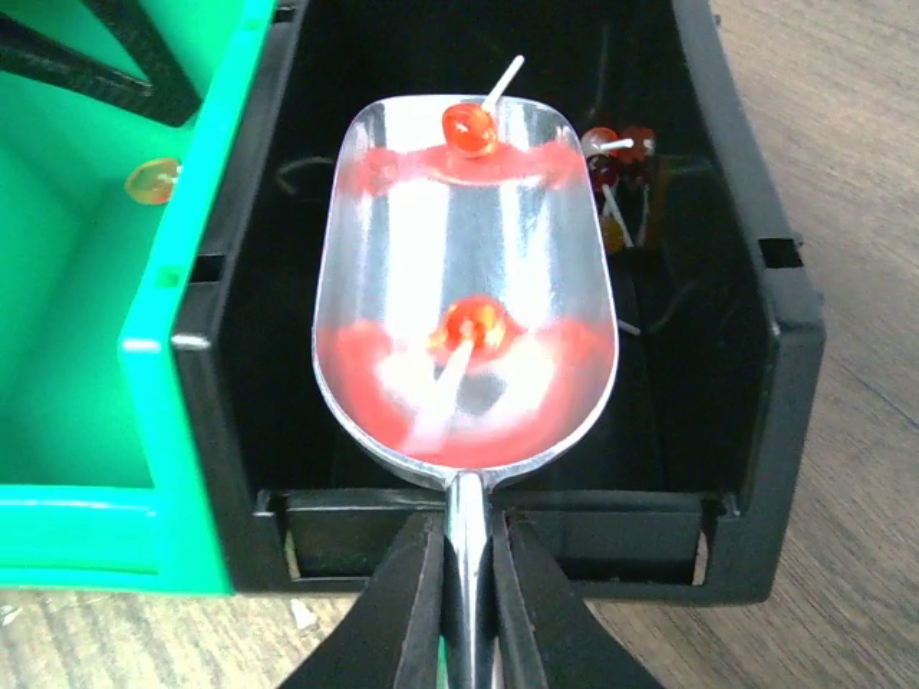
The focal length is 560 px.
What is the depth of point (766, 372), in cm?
10.5
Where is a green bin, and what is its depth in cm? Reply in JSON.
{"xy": [104, 498], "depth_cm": 12.7}
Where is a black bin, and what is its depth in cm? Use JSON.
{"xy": [668, 503], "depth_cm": 11.8}
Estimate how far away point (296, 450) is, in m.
0.145
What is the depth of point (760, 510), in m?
0.115
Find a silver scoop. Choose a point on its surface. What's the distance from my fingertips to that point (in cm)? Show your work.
Where the fingertips would meet: at (466, 546), depth ≈ 9.5 cm
Silver scoop: at (432, 228), depth ≈ 13.0 cm
Ahead = object depth - fingertip depth = 13.0 - 9.5 = 3.5 cm
Right of the fingertips ≈ -0.7 cm
Down from the fingertips ≈ -6.1 cm
Distance = sqrt(ahead^2 + right^2 + down^2) = sqrt(3.5^2 + (-0.7)^2 + (-6.1)^2) = 7.1 cm
